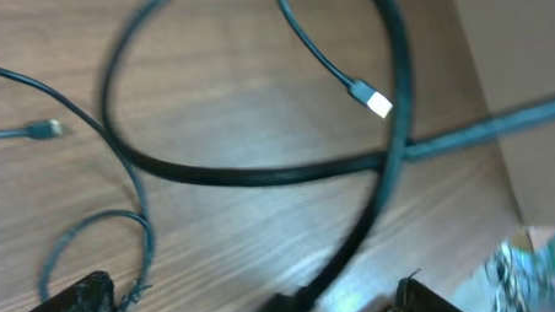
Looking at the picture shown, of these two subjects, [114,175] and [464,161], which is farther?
[464,161]

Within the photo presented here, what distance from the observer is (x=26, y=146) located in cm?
34.3

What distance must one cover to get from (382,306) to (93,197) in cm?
42.0

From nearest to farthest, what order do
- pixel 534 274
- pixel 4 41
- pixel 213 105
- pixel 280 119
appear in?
pixel 4 41
pixel 213 105
pixel 280 119
pixel 534 274

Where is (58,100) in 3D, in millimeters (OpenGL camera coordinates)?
(-206, 52, -362)

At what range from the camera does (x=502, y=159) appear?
2.787 feet

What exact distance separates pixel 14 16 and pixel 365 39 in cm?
48.5

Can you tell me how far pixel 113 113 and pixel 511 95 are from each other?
75.8 centimetres

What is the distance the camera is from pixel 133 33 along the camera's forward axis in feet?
1.371

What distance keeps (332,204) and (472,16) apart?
1.789 feet

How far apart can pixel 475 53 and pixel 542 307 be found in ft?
7.188

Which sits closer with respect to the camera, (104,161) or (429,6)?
(104,161)

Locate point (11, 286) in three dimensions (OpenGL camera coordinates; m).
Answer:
(-0.222, -0.109, -0.321)

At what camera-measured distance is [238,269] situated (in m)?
0.449

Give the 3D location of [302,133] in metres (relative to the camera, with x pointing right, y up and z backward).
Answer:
(0.033, 0.030, -0.536)

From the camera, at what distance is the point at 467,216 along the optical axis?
2.413ft

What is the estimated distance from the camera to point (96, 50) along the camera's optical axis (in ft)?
1.288

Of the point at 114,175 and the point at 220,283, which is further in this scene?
the point at 220,283

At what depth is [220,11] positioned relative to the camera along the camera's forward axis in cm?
48.9

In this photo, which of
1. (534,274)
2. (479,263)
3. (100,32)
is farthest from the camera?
(534,274)

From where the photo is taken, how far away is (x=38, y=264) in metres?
0.335

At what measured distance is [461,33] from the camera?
82.5cm

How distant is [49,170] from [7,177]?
0.109 feet
